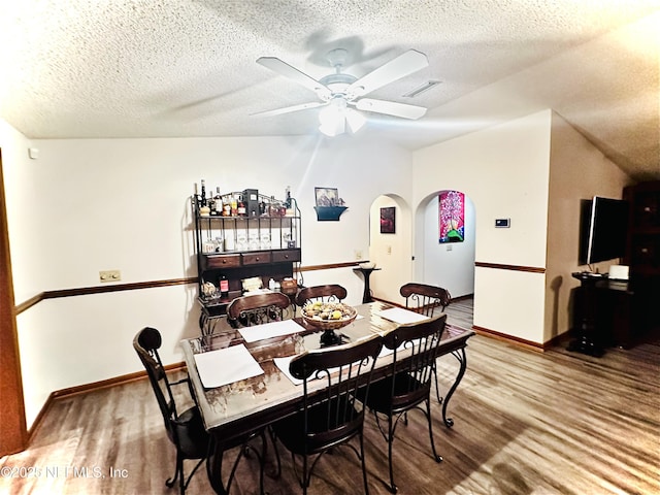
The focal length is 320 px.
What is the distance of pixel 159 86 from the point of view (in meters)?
2.07

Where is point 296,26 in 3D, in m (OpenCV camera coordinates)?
(-0.18, -1.19, 1.71)

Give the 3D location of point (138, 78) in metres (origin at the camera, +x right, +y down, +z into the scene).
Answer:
(-1.16, -1.02, 1.93)

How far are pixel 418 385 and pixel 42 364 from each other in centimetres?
309

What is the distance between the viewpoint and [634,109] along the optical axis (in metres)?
3.23

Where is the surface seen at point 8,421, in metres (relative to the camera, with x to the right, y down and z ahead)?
(-2.20, 1.19, 2.17)

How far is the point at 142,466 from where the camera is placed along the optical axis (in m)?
2.08

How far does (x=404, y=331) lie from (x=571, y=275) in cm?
349

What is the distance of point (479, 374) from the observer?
10.5 feet

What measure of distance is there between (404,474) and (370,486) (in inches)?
9.4

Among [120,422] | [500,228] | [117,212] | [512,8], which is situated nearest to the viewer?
[512,8]

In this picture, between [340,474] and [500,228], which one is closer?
[340,474]

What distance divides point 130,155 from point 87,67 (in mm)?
1508

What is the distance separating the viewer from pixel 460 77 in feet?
9.02

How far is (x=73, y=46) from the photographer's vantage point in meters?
1.50

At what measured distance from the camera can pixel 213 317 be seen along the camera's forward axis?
10.2 feet

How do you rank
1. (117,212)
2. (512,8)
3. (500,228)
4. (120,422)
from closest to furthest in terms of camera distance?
(512,8)
(120,422)
(117,212)
(500,228)

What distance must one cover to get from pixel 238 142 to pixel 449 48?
2342 millimetres

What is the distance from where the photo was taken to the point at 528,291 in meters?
3.81

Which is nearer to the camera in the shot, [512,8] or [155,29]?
[155,29]

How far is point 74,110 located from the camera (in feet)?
7.36

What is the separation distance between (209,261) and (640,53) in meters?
4.03

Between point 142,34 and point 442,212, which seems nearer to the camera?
point 142,34
